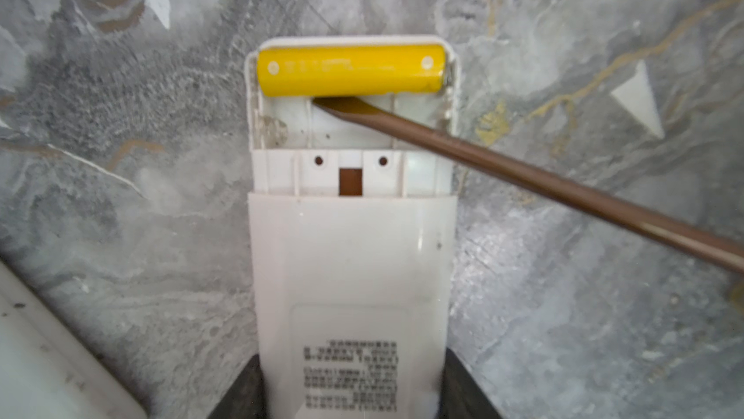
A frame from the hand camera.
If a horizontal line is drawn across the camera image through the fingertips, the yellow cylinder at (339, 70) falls above it.
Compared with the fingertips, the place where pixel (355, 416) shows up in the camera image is lower.
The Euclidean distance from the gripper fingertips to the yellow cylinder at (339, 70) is 0.083 m.
